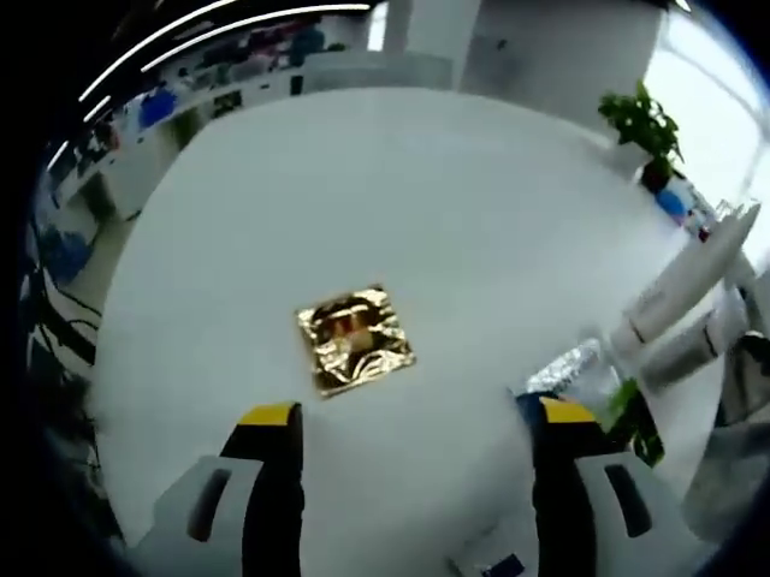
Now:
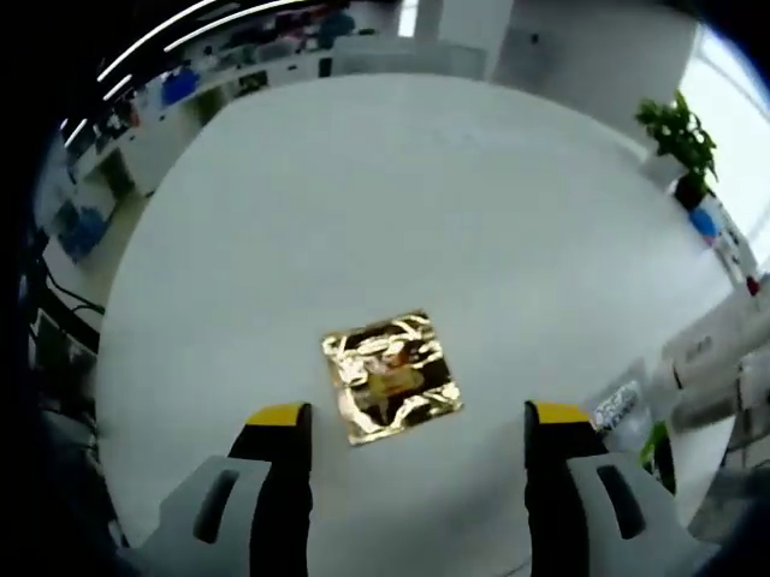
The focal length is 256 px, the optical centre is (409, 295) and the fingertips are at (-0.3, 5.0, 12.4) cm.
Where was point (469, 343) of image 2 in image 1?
[422, 315]
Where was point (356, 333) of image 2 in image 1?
[323, 305]
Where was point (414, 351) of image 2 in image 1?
[372, 317]
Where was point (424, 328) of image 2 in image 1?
[381, 298]
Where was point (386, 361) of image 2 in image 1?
[348, 326]
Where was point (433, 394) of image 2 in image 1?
[388, 351]
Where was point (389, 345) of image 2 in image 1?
[350, 313]
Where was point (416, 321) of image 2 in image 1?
[374, 293]
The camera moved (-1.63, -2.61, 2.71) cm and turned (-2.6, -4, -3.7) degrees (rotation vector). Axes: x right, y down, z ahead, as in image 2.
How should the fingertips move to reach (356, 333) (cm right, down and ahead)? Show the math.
Match in image 1: (323, 305)
Lens distortion: small
Corrected for the turn = (323, 305) rotated by (2.6, 4, 3.7) degrees = (342, 288)
Parallax in y = 288 - 333 = -45 px
Pixels from centre = 288 - 295 = -7 px
Depth = (focal length * move down - pixels from centre * move ahead) / parallax = (256 * (-2.61) - (-7) * 2.71) / (-45) = (-668.16 - (-18.97)) / (-45) = -649.19 / (-45) = 14.4 cm
Right of the camera = (x - centre x) * depth / focal length = (356 - 409) * 14.4 / 256 = -3.0 cm
Down from the camera = (y - centre y) * depth / focal length = (333 - 295) * 14.4 / 256 = 2.1 cm
From the fingertips = (right, down, depth) - fingertips = (-3.0, 2.1, 14.4) - (-0.3, 5.0, 12.4) = (-2.7, -2.9, 2.0) cm
Between the fingers? no
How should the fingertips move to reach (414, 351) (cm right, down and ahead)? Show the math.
Match in image 1: (372, 317)
Lens distortion: small
Corrected for the turn = (372, 317) rotated by (2.6, 4, 3.7) degrees = (389, 303)
Parallax in y = 303 - 351 = -48 px
Pixels from centre = 303 - 295 = 8 px
Depth = (focal length * move down - pixels from centre * move ahead) / parallax = (256 * (-2.61) - 8 * 2.71) / (-48) = (-668.16 - 21.68) / (-48) = -689.84 / (-48) = 14.4 cm
Right of the camera = (x - centre x) * depth / focal length = (414 - 409) * 14.4 / 256 = 0.3 cm
Down from the camera = (y - centre y) * depth / focal length = (351 - 295) * 14.4 / 256 = 3.1 cm
From the fingertips = (right, down, depth) - fingertips = (0.3, 3.1, 14.4) - (-0.3, 5.0, 12.4) = (0.6, -1.9, 2.0) cm
Between the fingers? no
